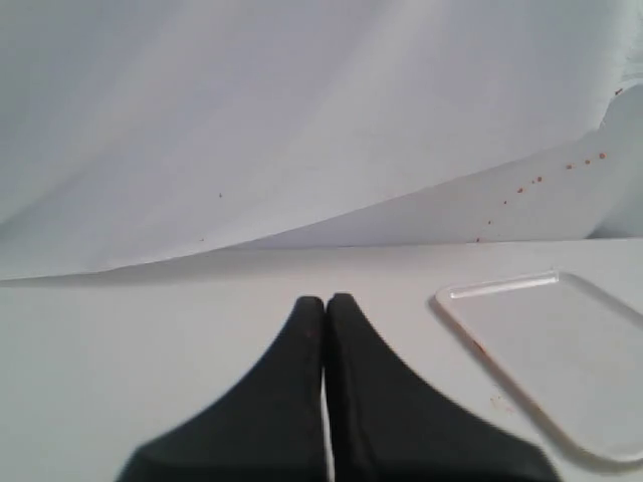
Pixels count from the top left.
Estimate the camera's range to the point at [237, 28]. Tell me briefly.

Close to 56.1 centimeters.

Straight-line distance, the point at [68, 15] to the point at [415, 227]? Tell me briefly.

roughly 50.8 centimeters

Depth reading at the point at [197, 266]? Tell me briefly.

Estimated at 67.1 centimeters.

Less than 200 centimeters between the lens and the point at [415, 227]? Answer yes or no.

Yes

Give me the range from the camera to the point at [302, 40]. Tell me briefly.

I'd say 56.6 centimeters.

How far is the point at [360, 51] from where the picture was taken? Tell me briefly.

Its depth is about 57.0 centimeters.

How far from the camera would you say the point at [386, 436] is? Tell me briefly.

Somewhere near 6.0 centimeters.

